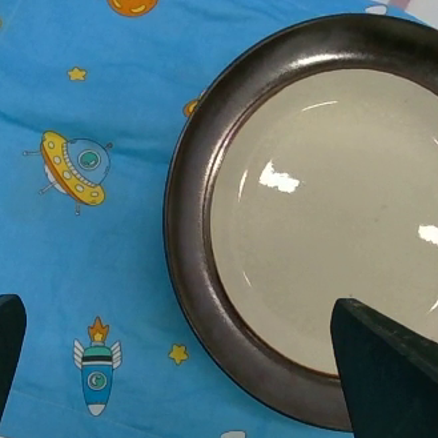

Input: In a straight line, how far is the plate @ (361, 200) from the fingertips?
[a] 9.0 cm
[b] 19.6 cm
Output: b
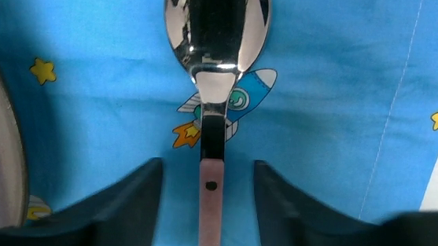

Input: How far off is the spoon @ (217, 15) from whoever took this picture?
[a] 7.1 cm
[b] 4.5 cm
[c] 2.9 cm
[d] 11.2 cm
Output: d
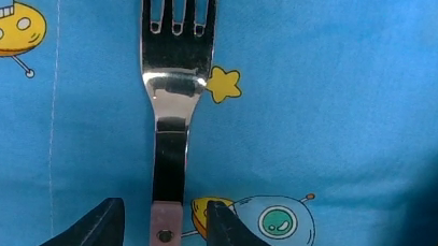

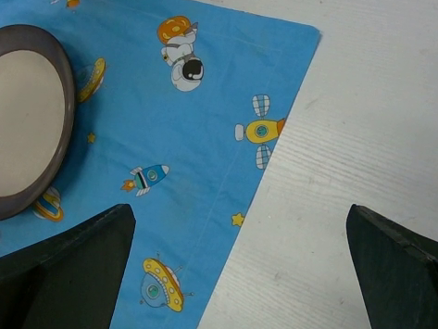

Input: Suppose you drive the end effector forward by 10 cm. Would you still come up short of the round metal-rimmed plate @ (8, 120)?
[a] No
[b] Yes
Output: b
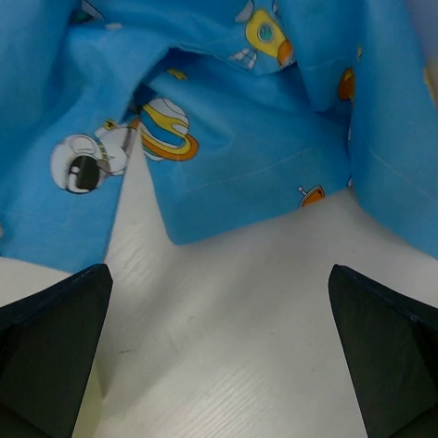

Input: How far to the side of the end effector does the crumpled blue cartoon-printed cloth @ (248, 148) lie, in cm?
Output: Right 1.7 cm.
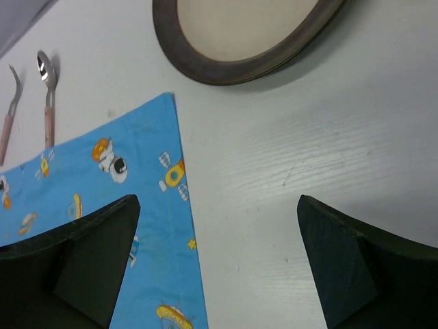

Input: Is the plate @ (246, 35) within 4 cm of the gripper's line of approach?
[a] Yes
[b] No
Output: a
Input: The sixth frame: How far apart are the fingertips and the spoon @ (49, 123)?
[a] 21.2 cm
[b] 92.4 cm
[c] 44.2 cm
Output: c
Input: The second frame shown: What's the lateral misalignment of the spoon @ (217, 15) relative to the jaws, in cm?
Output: Right 0.5 cm.
